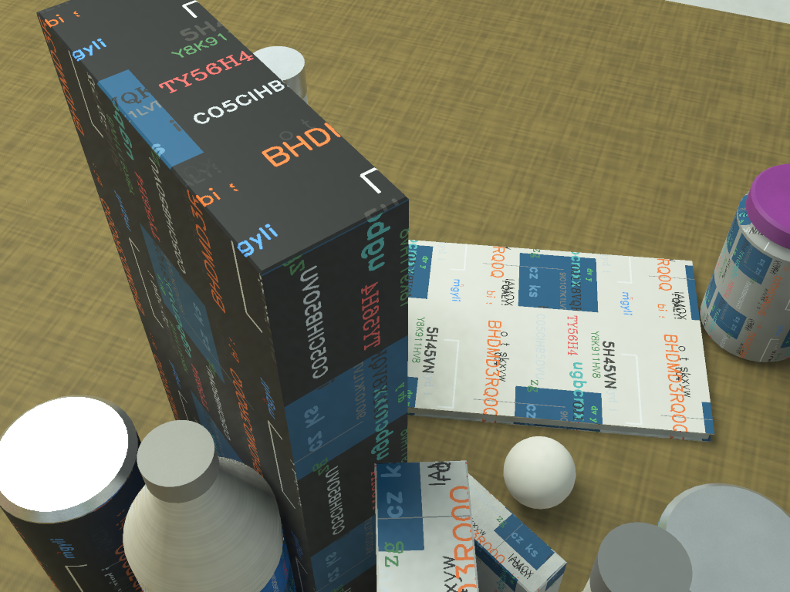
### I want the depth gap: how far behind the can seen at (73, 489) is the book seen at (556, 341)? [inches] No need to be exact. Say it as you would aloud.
Seven inches.

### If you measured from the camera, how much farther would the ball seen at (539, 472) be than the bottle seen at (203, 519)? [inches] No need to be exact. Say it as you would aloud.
Six inches.

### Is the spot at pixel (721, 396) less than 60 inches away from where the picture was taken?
Yes.

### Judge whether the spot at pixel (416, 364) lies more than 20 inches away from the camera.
Yes.

